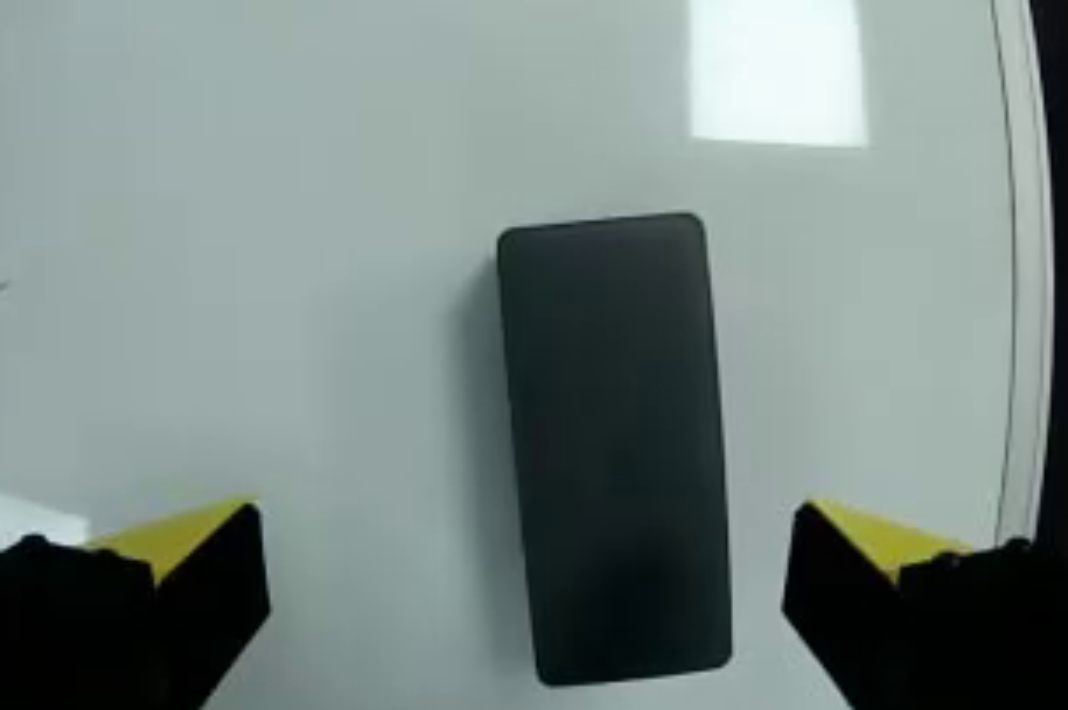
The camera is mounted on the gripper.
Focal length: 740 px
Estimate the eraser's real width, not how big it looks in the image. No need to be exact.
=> 5 cm
